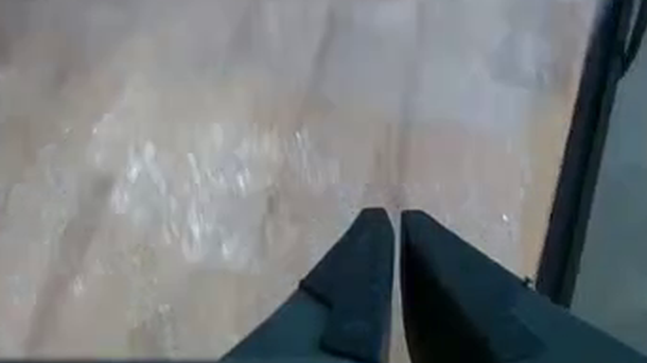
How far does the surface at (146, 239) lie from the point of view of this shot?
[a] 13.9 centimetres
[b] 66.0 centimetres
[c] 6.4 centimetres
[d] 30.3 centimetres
[d] 30.3 centimetres
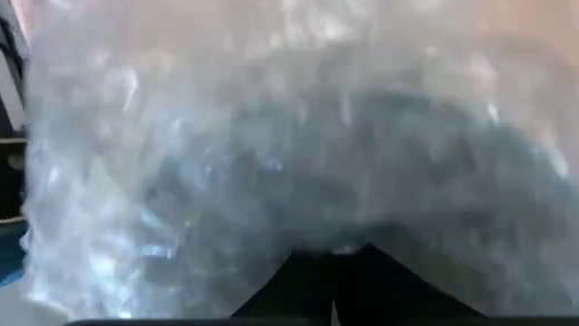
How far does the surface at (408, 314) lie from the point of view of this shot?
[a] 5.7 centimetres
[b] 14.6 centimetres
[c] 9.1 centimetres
[a] 5.7 centimetres
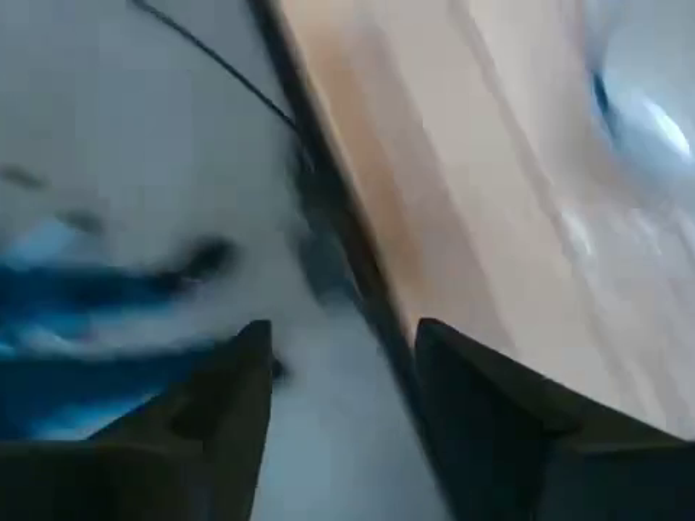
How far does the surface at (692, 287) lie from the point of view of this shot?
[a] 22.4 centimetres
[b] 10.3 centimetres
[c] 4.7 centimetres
[a] 22.4 centimetres
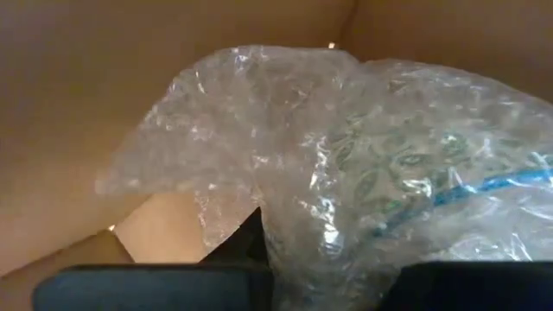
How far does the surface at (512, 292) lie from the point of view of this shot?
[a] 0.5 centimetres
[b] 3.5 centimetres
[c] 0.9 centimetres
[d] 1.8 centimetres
[b] 3.5 centimetres
